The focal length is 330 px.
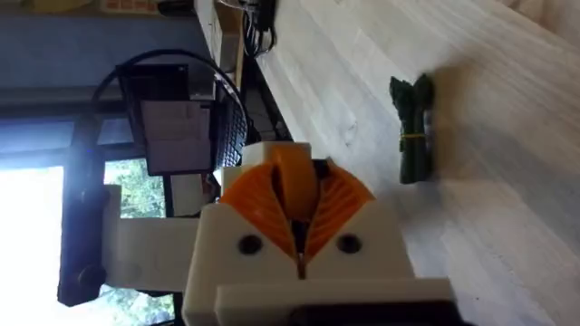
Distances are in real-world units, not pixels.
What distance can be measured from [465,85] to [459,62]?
2.1cm

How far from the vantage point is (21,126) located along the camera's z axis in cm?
243.8

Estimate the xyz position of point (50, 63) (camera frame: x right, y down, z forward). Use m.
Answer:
(-1.760, -0.685, 2.394)

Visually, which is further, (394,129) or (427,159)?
(394,129)

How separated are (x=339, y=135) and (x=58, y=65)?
8.885 ft

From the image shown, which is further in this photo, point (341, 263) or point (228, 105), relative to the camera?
point (228, 105)

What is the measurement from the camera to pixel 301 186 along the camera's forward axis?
0.579 feet

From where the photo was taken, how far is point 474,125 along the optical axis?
269 mm

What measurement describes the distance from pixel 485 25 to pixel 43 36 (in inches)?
115.37

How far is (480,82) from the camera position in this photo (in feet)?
0.858

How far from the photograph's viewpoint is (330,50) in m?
0.487

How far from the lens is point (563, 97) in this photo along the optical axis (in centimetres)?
20.8

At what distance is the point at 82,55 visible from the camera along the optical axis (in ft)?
8.023

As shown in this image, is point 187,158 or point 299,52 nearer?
point 299,52

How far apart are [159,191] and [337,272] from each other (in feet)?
10.951

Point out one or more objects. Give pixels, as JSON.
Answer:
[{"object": "bright window", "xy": [36, 225]}]

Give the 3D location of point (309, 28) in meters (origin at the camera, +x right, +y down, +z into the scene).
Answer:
(0.026, -0.215, 0.548)

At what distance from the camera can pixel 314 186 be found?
6.97 inches
